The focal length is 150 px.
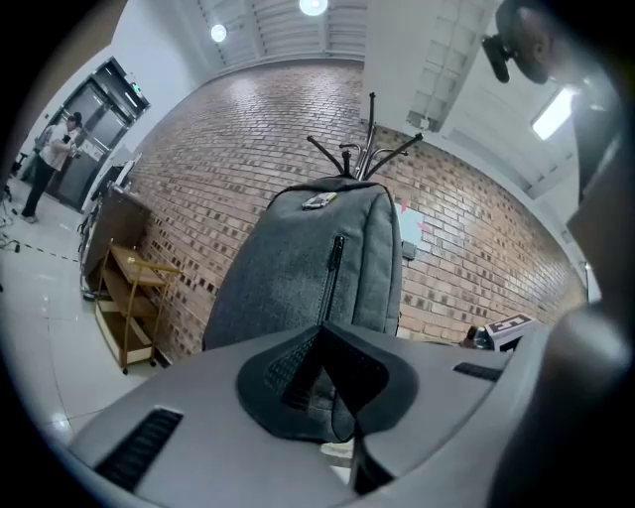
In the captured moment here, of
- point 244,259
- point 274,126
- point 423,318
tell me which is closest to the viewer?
point 244,259

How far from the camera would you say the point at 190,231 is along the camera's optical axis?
2.853 feet

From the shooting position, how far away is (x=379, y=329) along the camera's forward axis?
0.151m

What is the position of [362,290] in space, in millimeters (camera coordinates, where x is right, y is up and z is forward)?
(51, -46, 166)

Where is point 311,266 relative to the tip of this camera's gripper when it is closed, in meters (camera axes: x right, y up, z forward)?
(-0.017, 0.035, 0.067)

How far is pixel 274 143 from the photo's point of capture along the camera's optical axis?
1.008 metres

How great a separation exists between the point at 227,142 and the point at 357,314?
65.90 inches

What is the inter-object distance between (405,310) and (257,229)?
752 mm

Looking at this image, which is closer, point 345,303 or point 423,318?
point 345,303

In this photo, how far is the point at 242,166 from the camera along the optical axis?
3.190ft

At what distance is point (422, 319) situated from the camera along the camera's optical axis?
0.634 meters

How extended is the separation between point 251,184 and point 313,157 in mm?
460

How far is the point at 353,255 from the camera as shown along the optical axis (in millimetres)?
181

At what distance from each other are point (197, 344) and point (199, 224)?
0.788m

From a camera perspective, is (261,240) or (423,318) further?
(423,318)

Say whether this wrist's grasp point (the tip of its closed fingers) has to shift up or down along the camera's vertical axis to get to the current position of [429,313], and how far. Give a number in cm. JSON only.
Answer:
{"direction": "down", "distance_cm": 26.8}

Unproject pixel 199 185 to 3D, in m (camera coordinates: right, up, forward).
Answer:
(-0.965, 0.538, 0.973)

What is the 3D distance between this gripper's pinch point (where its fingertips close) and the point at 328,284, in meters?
0.063

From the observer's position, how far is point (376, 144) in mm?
937

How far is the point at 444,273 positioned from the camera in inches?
26.89

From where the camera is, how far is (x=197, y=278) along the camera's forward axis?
2.561ft

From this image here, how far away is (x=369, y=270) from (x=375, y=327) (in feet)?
0.221

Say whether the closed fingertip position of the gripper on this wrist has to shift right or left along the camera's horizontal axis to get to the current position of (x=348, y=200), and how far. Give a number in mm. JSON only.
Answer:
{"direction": "right", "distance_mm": 37}

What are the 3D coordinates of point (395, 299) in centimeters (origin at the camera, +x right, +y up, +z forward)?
(9.5, -6.0, 16.9)

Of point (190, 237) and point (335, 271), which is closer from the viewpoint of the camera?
point (335, 271)

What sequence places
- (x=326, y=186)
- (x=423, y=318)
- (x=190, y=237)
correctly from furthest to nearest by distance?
(x=190, y=237) → (x=423, y=318) → (x=326, y=186)

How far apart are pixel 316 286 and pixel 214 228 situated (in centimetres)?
97.8
